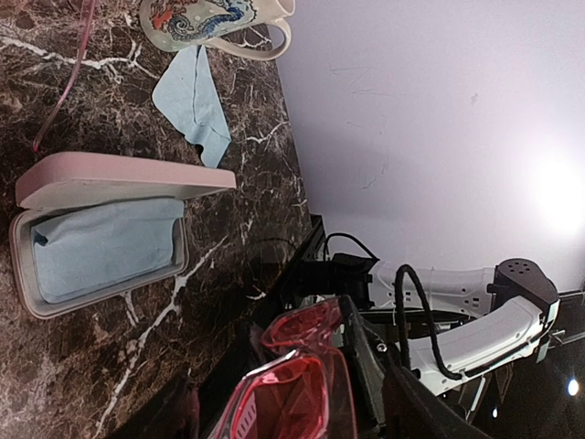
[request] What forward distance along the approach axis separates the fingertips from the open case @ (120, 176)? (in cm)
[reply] Around 7.8 cm to go.
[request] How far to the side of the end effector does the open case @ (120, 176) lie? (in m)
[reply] 0.087 m left, approximately.
